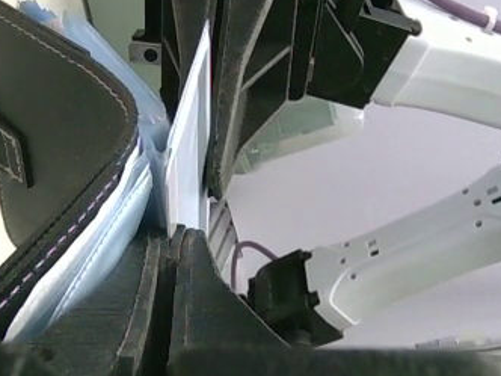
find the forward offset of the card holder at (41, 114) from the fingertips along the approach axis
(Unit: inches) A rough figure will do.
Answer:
1
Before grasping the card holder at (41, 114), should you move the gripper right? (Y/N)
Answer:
N
